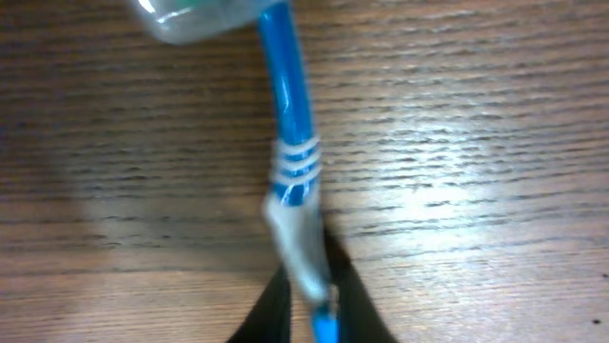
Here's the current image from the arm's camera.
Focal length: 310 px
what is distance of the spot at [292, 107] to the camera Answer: About 6.3 cm
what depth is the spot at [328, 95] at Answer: About 6.6 cm
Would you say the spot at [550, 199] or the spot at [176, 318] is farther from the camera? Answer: The spot at [176, 318]
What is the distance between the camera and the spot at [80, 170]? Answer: About 7.3 cm
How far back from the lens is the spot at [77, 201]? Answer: About 7.8 cm
